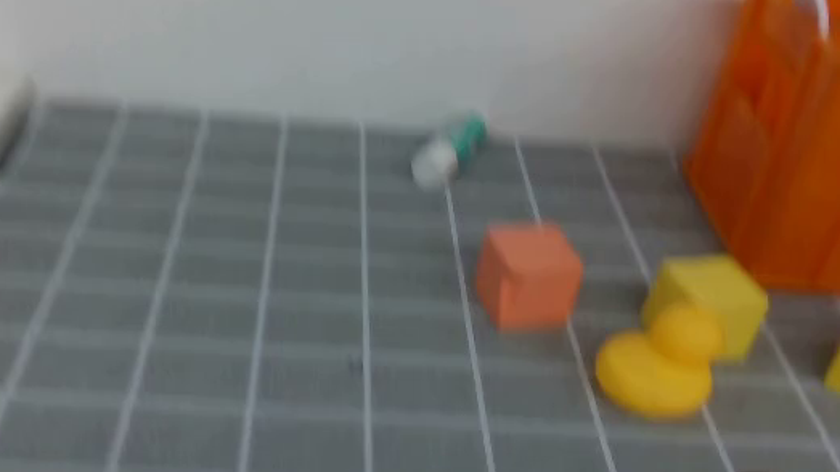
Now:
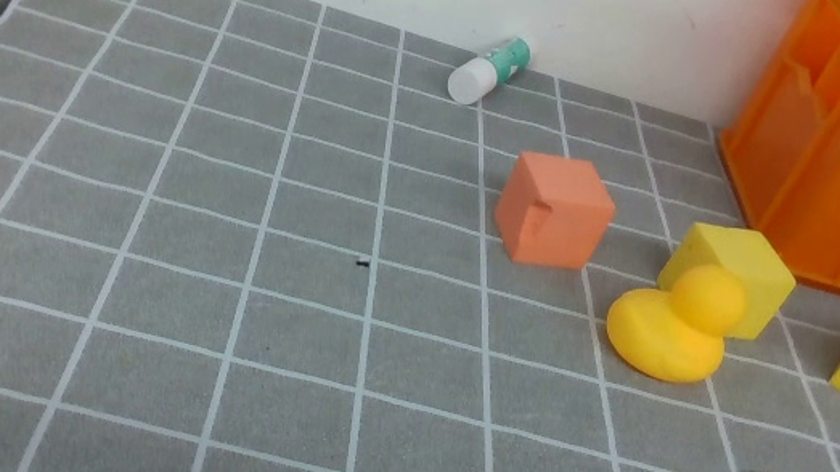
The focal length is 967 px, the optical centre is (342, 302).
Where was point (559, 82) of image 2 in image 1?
[520, 141]
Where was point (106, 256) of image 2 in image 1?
[117, 403]
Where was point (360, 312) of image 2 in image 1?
[360, 410]
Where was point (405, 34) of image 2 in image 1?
[365, 129]
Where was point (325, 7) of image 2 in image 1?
[285, 118]
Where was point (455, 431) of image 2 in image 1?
out of view
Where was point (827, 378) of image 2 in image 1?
[821, 378]
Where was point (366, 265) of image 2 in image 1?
[360, 363]
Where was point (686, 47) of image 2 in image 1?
[631, 87]
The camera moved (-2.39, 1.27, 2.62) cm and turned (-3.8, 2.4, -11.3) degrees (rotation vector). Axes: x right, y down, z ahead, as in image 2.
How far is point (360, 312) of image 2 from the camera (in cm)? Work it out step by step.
Match in image 1: (360, 410)
Lens distortion: small
With the camera's turn undone = (360, 410) rotated by (3.8, -2.4, 11.3) degrees = (305, 343)
Disparity in x = 305 - 360 = -55 px
Pixels from centre = 305 - 342 = -37 px
Depth = (focal length * move right - pixels from centre * move ahead) / disparity = (967 * (-2.39) - (-37) * 2.62) / (-55) = (-2311.13 - (-96.94)) / (-55) = -2214.19 / (-55) = 40.3 cm
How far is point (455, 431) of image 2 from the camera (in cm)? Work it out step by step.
Match in image 1: out of view, so can't triangulate
Depth by eye ≈ 35.8 cm
